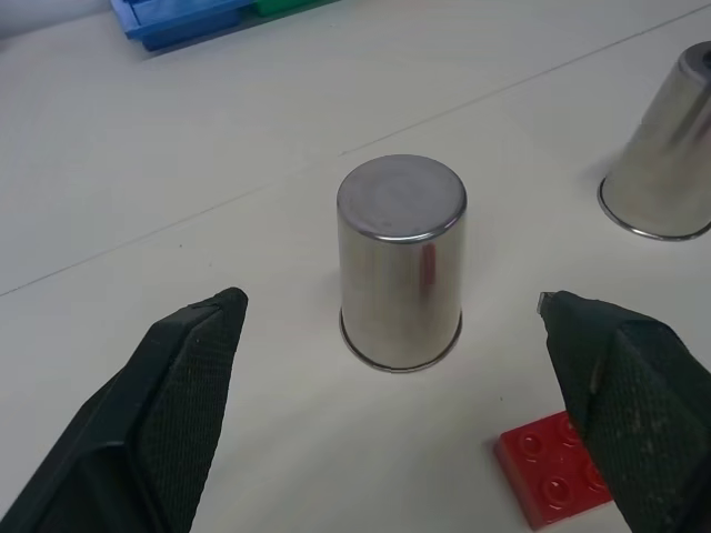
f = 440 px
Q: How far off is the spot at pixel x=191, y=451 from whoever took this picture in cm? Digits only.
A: 7.1
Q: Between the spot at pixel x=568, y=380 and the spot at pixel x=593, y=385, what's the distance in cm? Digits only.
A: 1.0
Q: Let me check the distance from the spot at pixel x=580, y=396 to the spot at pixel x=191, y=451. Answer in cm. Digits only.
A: 7.1
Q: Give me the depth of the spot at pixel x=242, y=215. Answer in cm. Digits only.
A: 26.5
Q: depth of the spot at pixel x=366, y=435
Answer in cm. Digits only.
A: 17.7
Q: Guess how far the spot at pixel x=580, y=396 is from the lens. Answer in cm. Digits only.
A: 8.3
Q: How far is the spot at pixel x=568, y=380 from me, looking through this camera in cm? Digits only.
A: 8.8
